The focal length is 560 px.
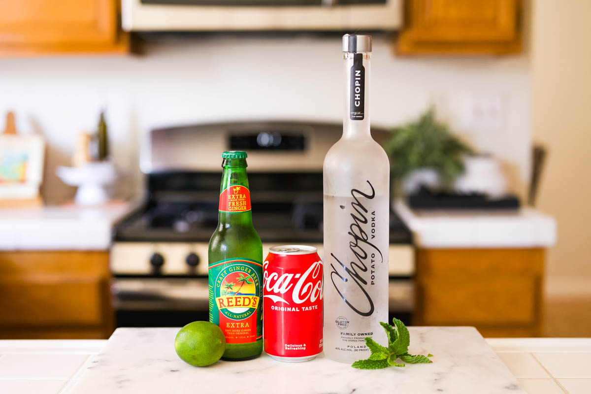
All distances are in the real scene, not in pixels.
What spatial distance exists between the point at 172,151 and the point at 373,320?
5.58 feet

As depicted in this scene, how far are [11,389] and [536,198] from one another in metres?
3.59

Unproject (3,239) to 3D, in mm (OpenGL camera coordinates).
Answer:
(-917, -134, -1761)

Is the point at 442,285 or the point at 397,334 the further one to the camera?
the point at 442,285

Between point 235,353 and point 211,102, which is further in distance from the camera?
point 211,102

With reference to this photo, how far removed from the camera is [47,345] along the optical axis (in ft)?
2.72

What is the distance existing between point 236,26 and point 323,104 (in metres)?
0.54

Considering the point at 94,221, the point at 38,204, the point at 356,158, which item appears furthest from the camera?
the point at 38,204

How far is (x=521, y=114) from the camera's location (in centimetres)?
228

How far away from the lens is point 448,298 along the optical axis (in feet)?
5.87

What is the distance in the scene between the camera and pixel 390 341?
2.23ft

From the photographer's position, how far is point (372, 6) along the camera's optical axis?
1890 mm

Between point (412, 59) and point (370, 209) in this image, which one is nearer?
point (370, 209)

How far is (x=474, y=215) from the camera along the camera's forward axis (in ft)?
6.13

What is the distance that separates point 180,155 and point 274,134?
385mm

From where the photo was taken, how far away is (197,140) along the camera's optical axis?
88.5 inches

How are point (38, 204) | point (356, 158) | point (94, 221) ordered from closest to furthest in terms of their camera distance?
point (356, 158) → point (94, 221) → point (38, 204)

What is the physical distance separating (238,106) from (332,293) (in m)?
1.72

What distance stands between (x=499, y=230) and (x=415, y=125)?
592mm

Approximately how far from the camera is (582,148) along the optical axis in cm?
411

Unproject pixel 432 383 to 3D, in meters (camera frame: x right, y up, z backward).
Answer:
(0.15, -0.21, -0.63)

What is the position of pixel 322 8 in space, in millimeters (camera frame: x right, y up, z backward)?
(92, 636, -1890)

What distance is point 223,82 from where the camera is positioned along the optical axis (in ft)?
7.52
